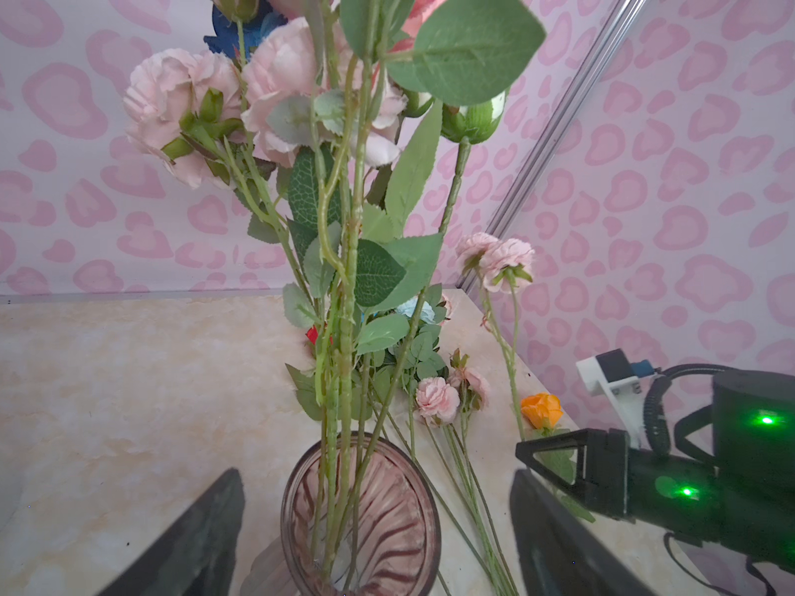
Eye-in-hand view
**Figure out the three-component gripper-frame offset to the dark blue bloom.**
left: 0.092 m, up: 0.128 m, forward: 0.195 m

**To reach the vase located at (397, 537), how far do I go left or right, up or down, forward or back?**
right: 0.017 m, down: 0.138 m, forward: 0.066 m

